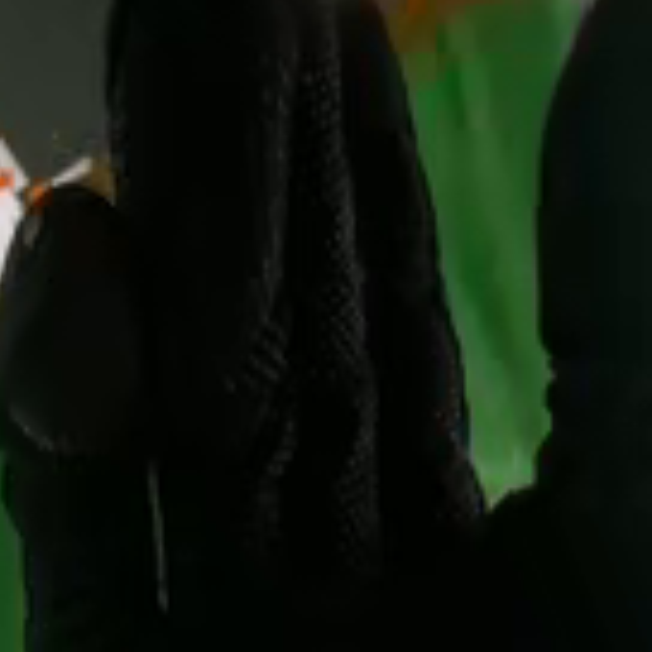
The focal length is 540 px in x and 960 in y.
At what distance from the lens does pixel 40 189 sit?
30.7 cm

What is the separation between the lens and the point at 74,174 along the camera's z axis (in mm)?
318

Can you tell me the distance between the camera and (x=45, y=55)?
0.235 m

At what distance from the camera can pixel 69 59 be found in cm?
24.8

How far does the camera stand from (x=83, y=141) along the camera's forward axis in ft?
0.983

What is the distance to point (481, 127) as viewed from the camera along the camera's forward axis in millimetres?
1276
